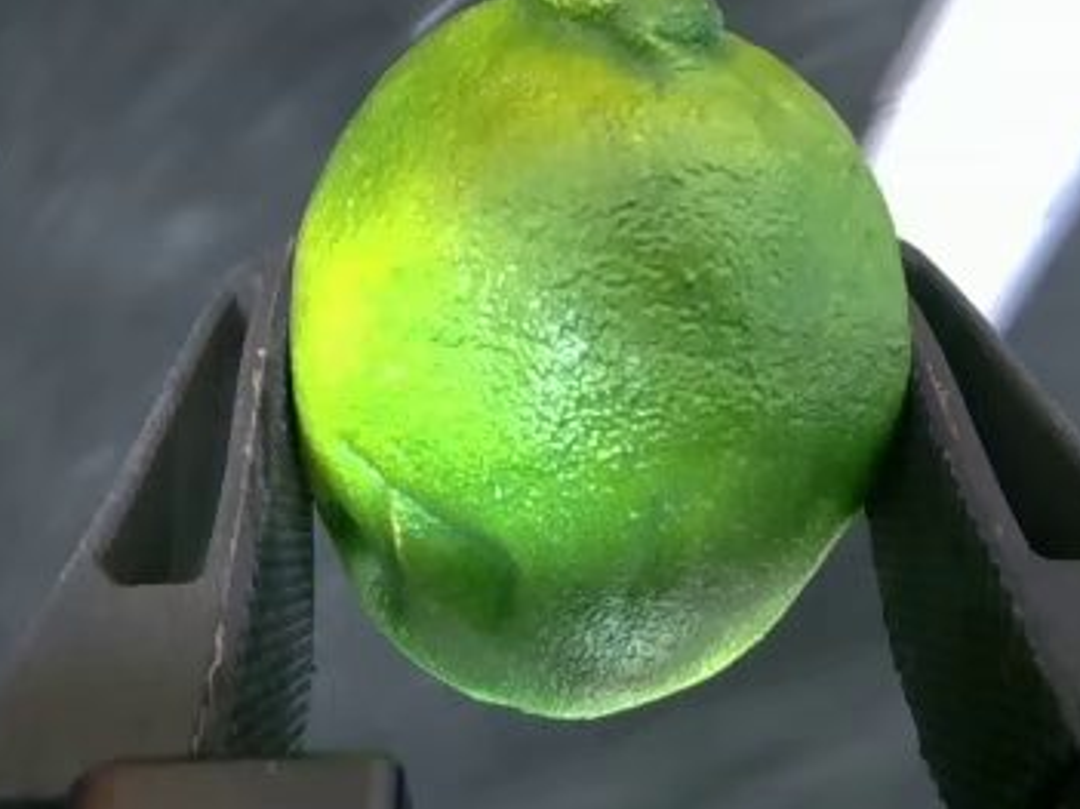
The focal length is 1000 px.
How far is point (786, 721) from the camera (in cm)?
24.8
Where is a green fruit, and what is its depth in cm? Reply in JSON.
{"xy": [601, 321], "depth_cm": 7.2}
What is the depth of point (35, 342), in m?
0.17
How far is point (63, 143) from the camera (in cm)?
15.8
